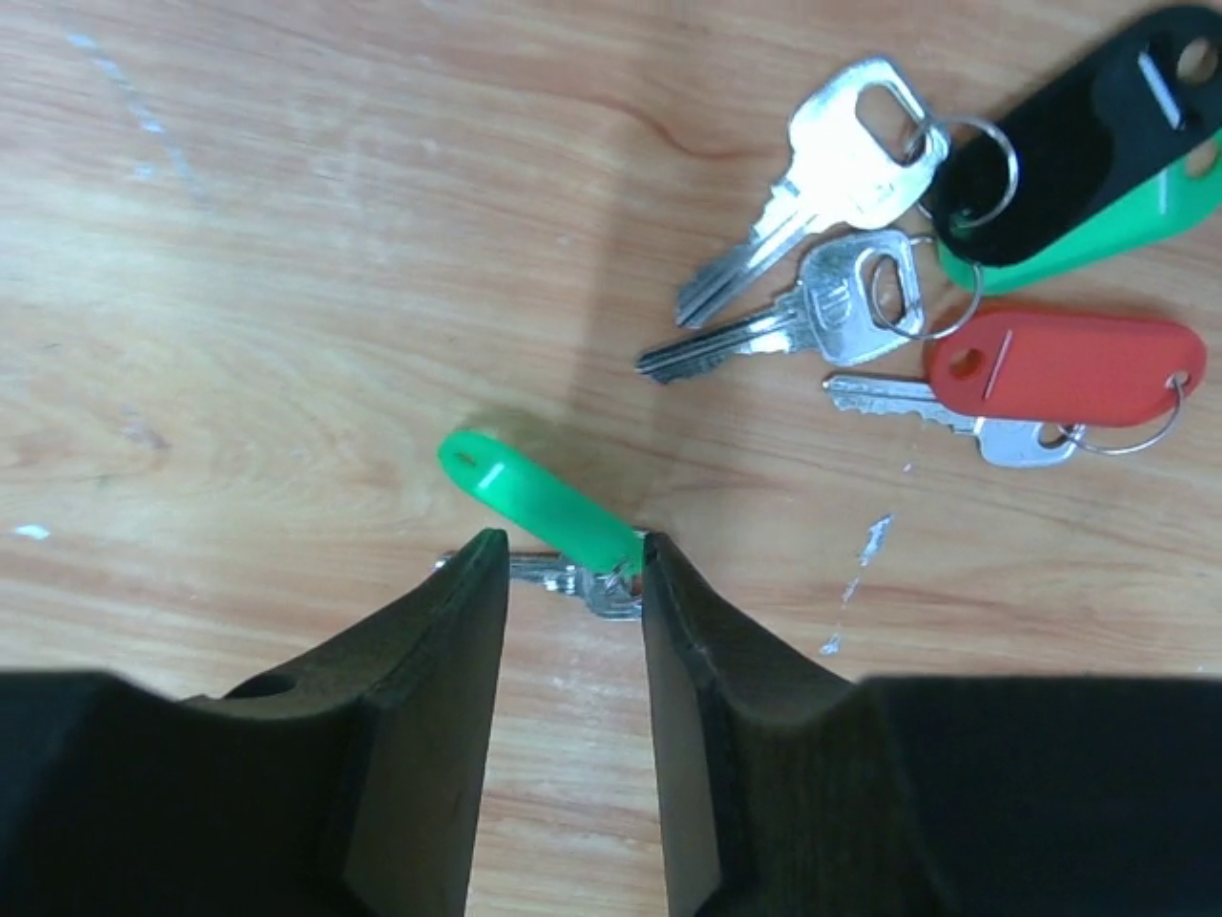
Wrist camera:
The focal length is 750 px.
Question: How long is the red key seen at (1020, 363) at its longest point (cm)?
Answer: 5.0

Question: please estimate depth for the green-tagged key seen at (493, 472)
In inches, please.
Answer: 5.9

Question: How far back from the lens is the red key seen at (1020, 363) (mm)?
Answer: 135

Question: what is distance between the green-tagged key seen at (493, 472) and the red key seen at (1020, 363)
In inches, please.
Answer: 4.0

